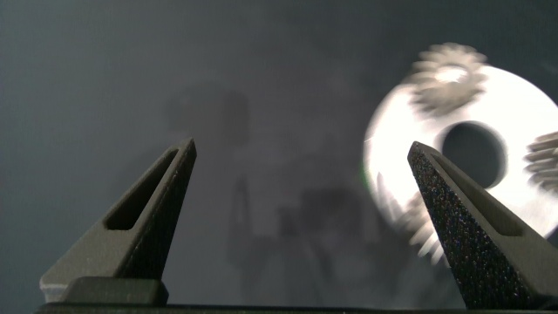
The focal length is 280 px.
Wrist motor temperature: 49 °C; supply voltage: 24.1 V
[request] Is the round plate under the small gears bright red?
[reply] No, the round plate is white.
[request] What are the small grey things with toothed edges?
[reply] Gears
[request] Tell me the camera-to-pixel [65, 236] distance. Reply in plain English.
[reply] Pixel [65, 236] sits about 0.216m away.
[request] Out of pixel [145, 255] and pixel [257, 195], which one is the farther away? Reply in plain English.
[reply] Pixel [257, 195] is more distant.
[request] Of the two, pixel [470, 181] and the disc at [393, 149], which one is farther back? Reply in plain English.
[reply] The disc at [393, 149] sits farther back.
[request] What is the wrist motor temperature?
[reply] 49 °C
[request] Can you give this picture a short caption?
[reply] Gripper over a dark surface beside a gear assembly
